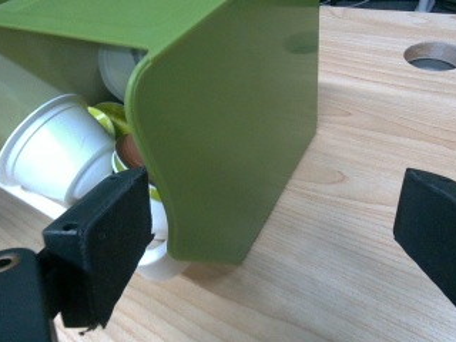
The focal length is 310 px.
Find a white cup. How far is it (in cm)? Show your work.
Pixel: (56, 151)
Endpoints: (20, 184), (96, 122)
Size in pixels = sqrt((96 - 20)^2 + (184 - 122)^2) = 98 px
True size: about 4.5 cm
Distance = focal length * true size / size in pixels = 310 * 4.5 / 98 = 14.2 cm
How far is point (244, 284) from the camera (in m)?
0.17
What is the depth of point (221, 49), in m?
0.10
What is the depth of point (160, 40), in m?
0.08
